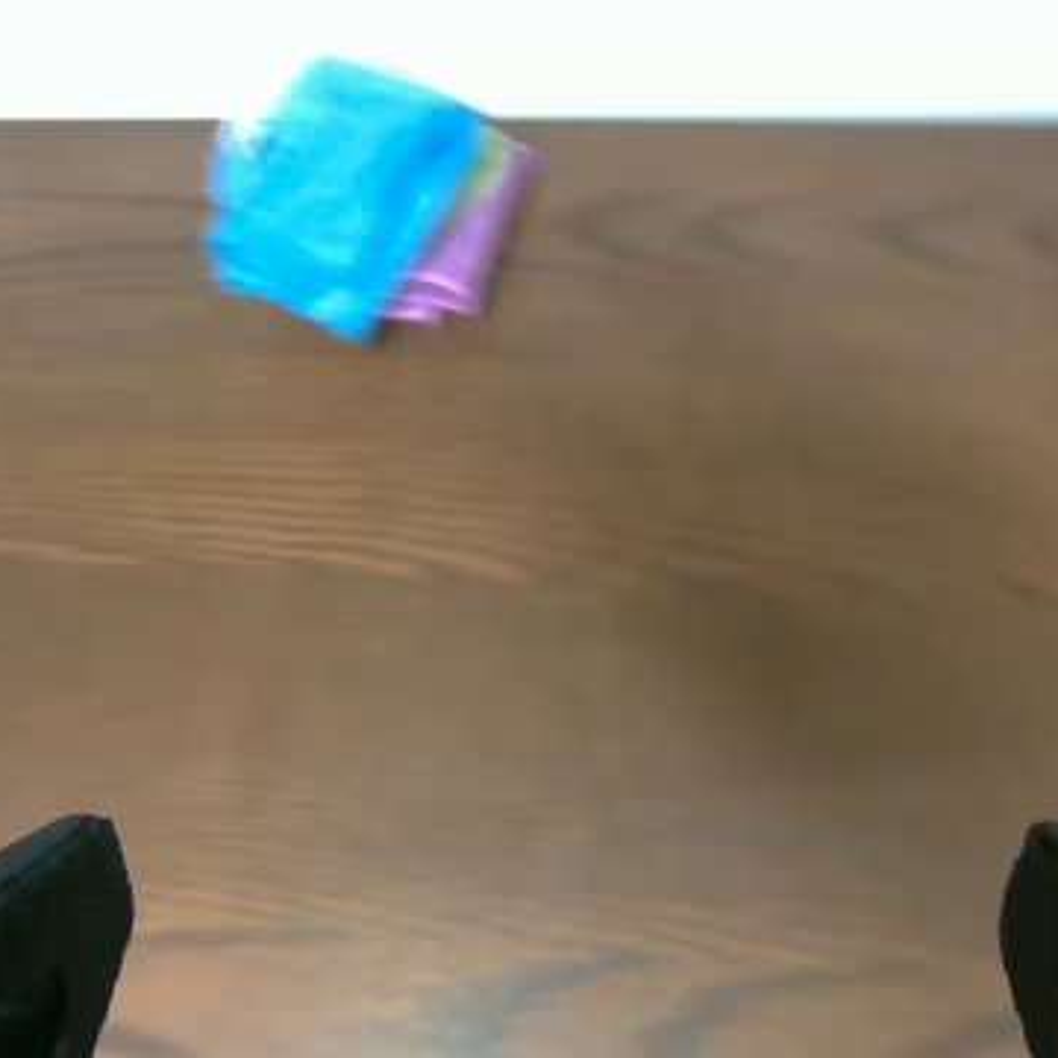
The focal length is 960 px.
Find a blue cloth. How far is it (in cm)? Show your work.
Position in the image: (336, 192)
Opposite edges: (282, 303), (379, 73)
Apparent size = √((379 − 282)² + (303 − 73)²) = 250 px
Actual size ≈ 14.7 cm
Depth = focal length × actual size ÷ apparent size = 960 × 14.7 ÷ 250 = 56.4 cm
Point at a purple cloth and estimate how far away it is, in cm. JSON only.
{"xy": [448, 280], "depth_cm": 56.5}
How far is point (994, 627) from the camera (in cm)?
48.8
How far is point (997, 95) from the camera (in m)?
0.642
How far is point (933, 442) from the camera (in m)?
0.538
